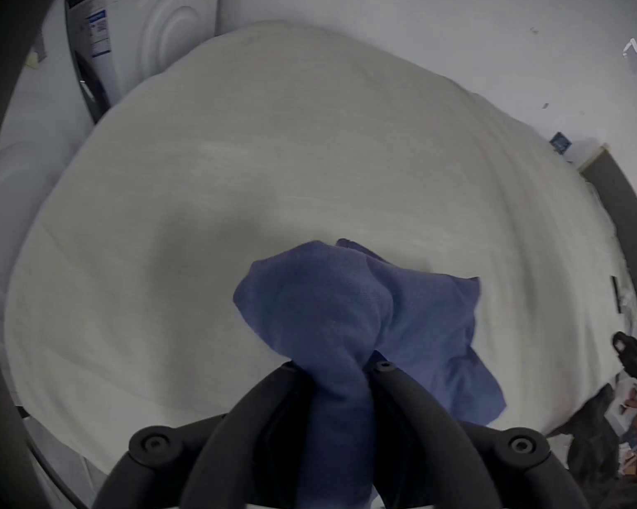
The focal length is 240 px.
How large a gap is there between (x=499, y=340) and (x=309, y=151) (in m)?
0.332

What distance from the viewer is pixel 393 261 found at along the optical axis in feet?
0.754

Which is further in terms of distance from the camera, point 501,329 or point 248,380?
point 501,329

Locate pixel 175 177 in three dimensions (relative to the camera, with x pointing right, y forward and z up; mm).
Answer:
(-155, 217, 81)

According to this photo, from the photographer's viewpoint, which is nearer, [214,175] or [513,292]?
[214,175]

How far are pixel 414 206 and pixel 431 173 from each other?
87 mm

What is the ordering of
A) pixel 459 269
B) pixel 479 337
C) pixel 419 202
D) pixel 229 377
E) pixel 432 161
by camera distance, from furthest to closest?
pixel 432 161
pixel 419 202
pixel 459 269
pixel 479 337
pixel 229 377

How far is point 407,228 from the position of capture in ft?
0.831

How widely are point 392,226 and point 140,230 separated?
26.1cm

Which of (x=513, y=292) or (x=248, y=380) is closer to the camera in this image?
(x=248, y=380)

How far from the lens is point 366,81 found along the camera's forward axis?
0.410 meters

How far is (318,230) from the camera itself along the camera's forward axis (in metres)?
0.228

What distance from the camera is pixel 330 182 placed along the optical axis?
258 mm

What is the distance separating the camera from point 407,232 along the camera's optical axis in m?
0.251

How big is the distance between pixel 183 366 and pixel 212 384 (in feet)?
0.088

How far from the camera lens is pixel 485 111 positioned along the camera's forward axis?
599mm

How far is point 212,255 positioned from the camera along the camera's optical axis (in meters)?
0.195

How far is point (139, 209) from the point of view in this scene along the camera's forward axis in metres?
0.194

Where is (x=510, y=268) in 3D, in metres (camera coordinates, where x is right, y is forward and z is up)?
(0.282, 0.269, -0.023)

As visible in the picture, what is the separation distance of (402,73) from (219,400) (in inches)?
31.32

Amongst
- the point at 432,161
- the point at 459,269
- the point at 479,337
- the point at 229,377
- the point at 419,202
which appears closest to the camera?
the point at 229,377

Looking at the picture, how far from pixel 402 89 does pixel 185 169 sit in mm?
503

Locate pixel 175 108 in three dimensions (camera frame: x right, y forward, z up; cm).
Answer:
(-21.5, 26.1, 20.9)
